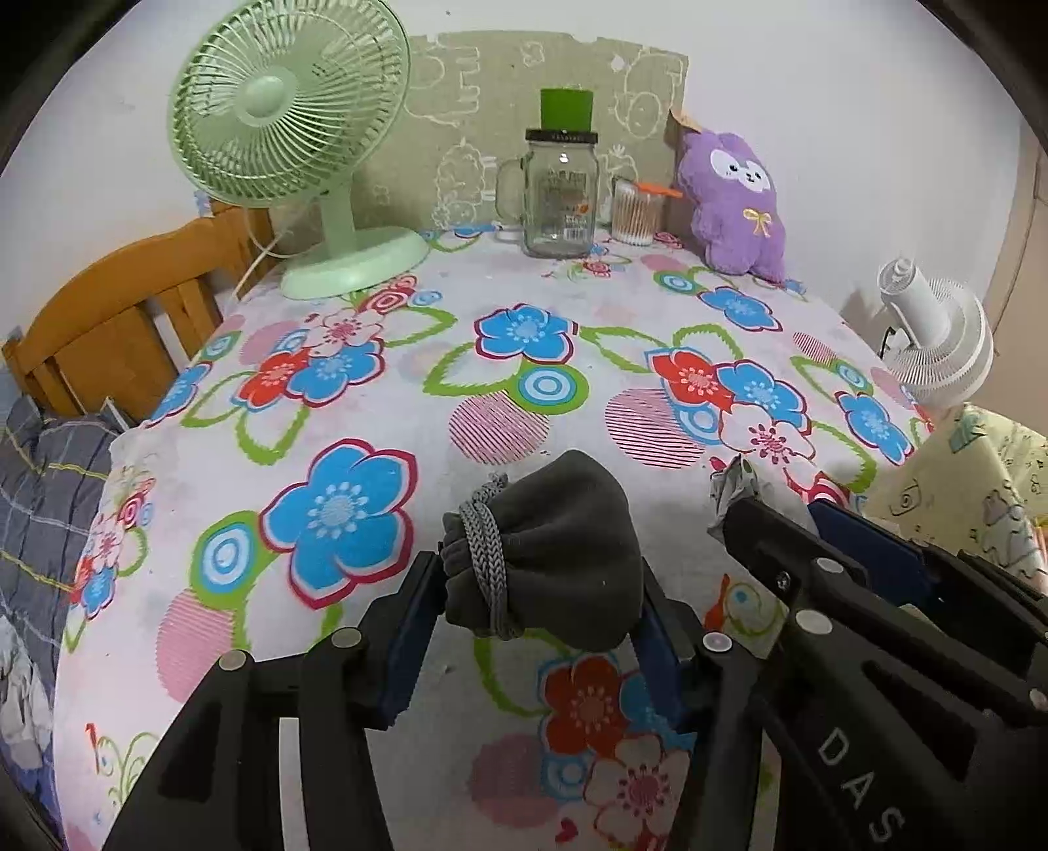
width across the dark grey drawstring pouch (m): 0.05
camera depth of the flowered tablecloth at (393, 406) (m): 0.23
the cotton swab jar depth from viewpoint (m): 0.41
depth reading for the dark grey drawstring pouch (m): 0.10
